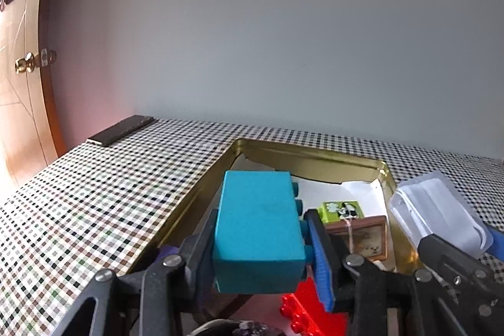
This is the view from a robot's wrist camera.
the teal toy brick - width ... 0.038 m
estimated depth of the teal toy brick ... 0.088 m
